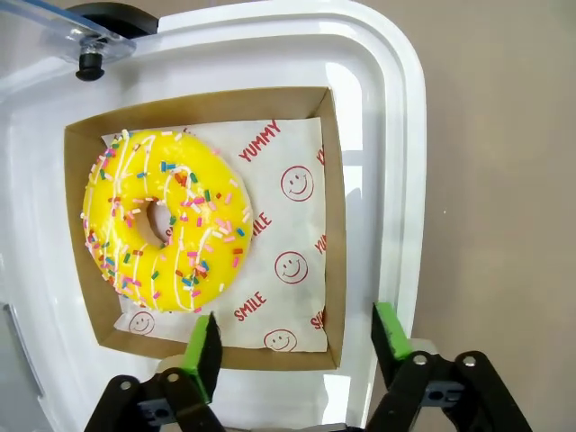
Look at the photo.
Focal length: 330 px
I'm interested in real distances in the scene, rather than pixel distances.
### Measure how far the spot at pixel (341, 28) and the spot at pixel (518, 346) are from each other. Roughly is fine.
22 centimetres

### Distance from the spot at pixel (307, 363) to the spot at pixel (249, 183)? Roughly is fine.
10 centimetres

### Where along the depth axis is the spot at pixel (243, 253), counting from the camera? Roughly is fine.
15 centimetres

### Which one is more in the foreground, the spot at pixel (341, 28) or the spot at pixel (364, 298)?
The spot at pixel (341, 28)

### What's the depth of the spot at pixel (307, 363) in this frame? Roughly is fine.
15 centimetres

### Tell me if the spot at pixel (249, 183) is nearer to the camera than 9 centimetres.
No

### Need depth of the spot at pixel (273, 332) from the camera. Roughly is fine.
18 centimetres

### Is distance camera to the spot at pixel (518, 346) smaller than 8 centimetres?
No

